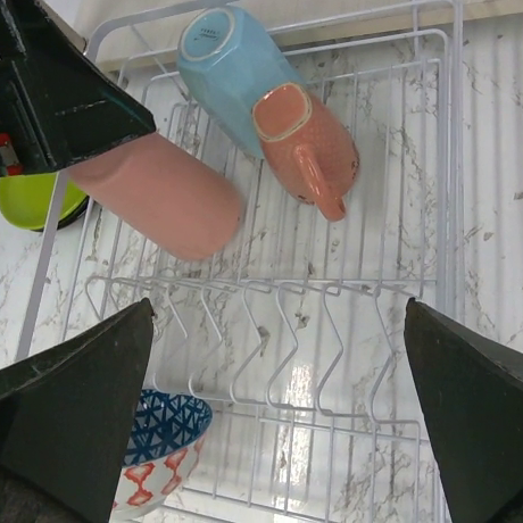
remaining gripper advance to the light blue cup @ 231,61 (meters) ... 0.222
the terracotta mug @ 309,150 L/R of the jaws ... right
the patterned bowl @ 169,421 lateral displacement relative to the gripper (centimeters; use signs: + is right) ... -9.0
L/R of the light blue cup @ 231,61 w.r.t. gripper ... left
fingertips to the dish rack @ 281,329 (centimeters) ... 23.3
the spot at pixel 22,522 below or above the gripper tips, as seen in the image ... below
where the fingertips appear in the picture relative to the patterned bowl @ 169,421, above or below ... above
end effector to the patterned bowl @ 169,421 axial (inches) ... 1.9
